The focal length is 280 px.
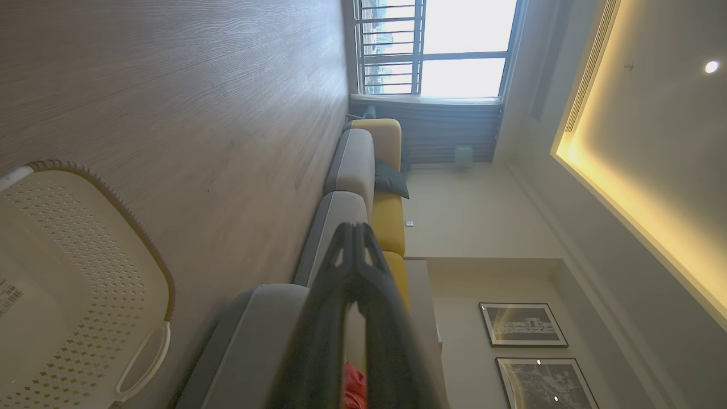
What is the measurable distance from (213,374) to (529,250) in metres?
2.86

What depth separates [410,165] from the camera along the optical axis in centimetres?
399.0

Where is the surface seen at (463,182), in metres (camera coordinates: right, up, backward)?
(1.353, 0.181, -3.683)

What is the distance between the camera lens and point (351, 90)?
12.323ft

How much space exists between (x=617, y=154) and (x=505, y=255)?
4.854 feet

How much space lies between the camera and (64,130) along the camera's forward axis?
41.7cm

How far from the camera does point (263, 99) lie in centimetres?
113.3

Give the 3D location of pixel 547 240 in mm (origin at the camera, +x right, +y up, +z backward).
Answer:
(1896, -445, -2785)

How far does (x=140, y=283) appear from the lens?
1.422ft

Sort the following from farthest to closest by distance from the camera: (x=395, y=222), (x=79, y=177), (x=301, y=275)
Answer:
1. (x=395, y=222)
2. (x=301, y=275)
3. (x=79, y=177)

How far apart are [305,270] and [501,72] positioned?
12.348 ft

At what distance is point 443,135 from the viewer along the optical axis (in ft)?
12.51

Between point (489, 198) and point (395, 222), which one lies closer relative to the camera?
point (395, 222)

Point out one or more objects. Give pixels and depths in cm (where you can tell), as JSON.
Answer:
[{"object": "grey seat", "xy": [250, 339], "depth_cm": 67.3}, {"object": "dark cushion", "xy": [392, 179], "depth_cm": 296.0}, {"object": "window", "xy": [448, 50]}]

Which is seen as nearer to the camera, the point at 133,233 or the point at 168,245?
the point at 133,233

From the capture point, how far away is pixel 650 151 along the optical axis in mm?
2302

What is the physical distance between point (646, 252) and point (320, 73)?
2.87 meters

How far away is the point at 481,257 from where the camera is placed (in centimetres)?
264.3
